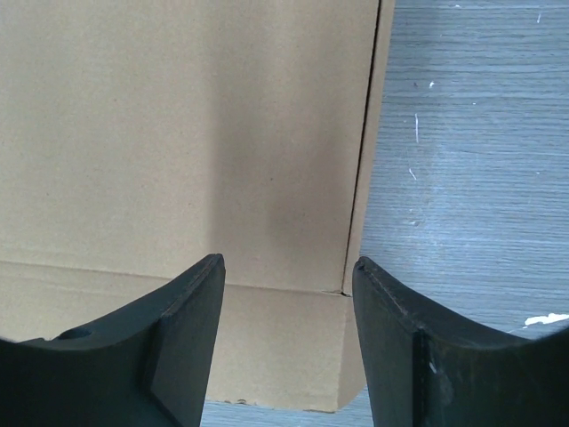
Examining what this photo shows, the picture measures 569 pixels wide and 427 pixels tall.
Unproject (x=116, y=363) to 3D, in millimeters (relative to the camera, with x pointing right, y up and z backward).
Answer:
(-27, -24, -61)

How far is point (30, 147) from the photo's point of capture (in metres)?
0.179

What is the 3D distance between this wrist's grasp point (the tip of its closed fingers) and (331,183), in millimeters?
44

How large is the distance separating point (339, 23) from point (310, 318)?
0.129 meters

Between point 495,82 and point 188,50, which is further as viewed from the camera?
point 495,82

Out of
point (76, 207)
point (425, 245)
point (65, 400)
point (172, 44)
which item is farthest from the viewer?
point (425, 245)

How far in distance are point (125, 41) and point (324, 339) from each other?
158 millimetres

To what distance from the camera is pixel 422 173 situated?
224 millimetres

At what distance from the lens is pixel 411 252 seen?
0.237 meters

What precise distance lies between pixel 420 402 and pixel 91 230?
0.546 ft

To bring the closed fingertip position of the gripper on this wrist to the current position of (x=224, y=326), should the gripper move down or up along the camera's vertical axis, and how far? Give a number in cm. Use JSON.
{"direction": "down", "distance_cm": 3.4}

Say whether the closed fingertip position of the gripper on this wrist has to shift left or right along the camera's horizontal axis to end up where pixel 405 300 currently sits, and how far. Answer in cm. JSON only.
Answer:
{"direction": "right", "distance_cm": 3.1}

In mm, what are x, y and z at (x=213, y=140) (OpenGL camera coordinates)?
(-31, 32, -170)

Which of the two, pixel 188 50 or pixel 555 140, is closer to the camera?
pixel 188 50

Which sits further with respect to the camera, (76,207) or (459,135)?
(459,135)

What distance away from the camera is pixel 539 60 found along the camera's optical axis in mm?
204

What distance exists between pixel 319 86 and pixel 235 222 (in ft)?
0.230

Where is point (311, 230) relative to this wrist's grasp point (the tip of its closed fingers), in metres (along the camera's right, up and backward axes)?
(0.012, 0.012, -0.025)

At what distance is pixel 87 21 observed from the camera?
0.163 metres

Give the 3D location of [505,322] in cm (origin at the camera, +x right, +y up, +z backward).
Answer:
(14.2, -7.0, -24.1)

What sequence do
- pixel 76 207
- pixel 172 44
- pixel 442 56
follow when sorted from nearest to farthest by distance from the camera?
pixel 172 44
pixel 76 207
pixel 442 56

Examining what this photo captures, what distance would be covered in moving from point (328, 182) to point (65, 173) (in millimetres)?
122

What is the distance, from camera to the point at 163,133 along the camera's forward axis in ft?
0.562

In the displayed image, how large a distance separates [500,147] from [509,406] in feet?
0.668

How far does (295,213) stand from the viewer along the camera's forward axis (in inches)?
6.84

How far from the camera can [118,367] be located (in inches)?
2.44

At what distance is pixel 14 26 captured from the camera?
167 mm
